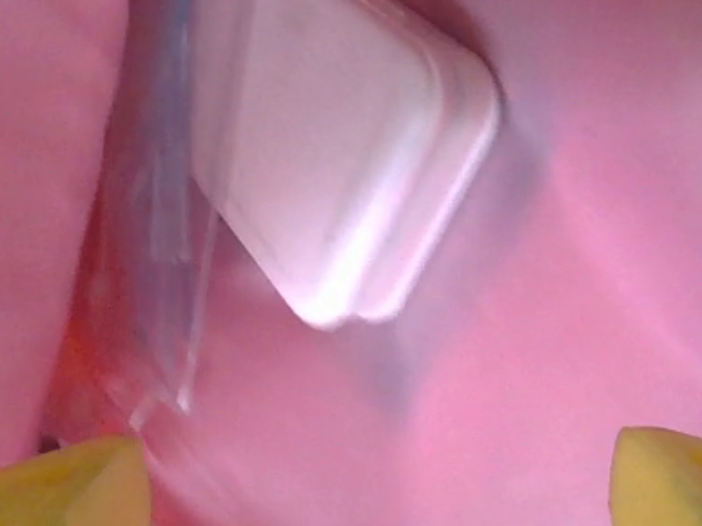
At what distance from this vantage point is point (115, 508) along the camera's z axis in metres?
0.09

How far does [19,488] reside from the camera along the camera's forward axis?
0.256 ft

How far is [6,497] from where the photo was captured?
7.6 cm

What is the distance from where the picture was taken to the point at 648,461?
0.271 feet

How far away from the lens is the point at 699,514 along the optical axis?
7.1 cm

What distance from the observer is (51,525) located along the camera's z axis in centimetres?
7.1

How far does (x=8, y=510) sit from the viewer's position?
73 mm

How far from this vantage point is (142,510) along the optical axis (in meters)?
0.10

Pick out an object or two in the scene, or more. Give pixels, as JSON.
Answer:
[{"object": "clear plastic sleeve", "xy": [165, 164]}]
